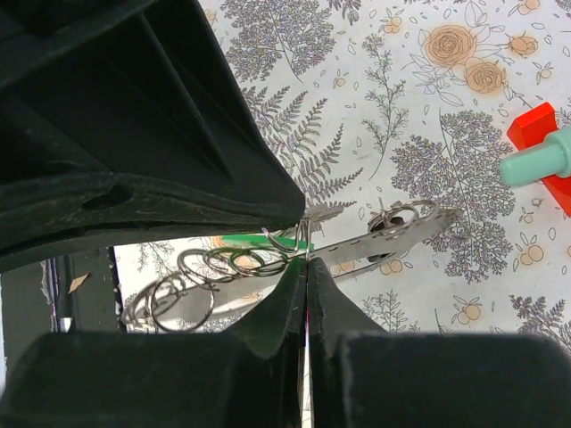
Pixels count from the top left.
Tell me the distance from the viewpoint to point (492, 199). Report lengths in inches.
About 10.7 inches.
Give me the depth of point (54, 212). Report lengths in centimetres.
6.8 centimetres from the camera.
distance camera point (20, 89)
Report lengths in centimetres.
It's 6.6 centimetres away.
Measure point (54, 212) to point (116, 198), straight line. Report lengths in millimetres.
roughly 11 millimetres
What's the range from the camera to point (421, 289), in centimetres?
Close to 27.3 centimetres.
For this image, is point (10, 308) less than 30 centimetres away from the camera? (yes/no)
no
